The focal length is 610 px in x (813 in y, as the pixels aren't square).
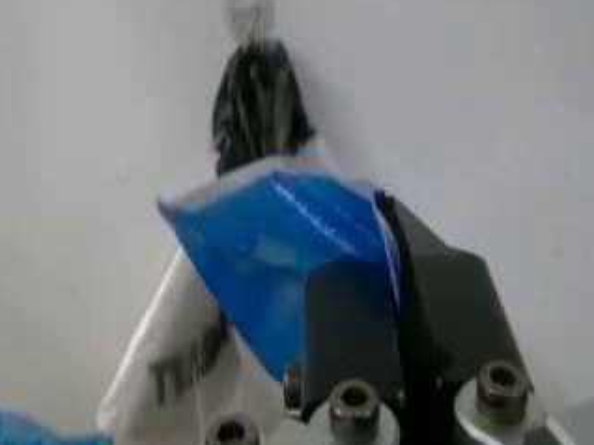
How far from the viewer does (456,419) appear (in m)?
0.088

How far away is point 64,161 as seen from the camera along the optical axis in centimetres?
54.5

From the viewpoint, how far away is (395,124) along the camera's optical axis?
0.459m

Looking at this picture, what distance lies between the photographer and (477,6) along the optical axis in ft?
1.404

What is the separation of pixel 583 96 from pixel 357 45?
163 mm

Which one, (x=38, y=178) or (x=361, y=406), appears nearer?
(x=361, y=406)

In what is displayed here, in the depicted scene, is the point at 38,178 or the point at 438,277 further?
the point at 38,178

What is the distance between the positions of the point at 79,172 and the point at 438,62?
316 millimetres

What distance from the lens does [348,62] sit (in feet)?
1.510

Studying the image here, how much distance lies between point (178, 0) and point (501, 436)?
0.449 m

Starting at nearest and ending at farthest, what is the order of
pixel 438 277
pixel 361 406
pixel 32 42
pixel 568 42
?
pixel 361 406 → pixel 438 277 → pixel 568 42 → pixel 32 42

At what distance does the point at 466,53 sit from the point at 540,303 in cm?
15.2

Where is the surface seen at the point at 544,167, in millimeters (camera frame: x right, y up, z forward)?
(180, 30, 435)

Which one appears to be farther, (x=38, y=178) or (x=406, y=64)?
(x=38, y=178)

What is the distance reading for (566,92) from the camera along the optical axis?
16.60 inches

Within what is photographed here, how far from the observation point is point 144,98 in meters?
0.512

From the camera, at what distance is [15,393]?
0.608m

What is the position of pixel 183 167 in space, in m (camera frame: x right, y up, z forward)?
(-0.094, 0.034, 0.513)

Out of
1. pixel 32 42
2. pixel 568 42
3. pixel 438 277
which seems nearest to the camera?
pixel 438 277

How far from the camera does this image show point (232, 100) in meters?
0.468

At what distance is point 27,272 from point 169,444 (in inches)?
7.76

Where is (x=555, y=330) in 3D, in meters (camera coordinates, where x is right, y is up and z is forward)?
(0.197, -0.062, 0.454)

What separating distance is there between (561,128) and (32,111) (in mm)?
439
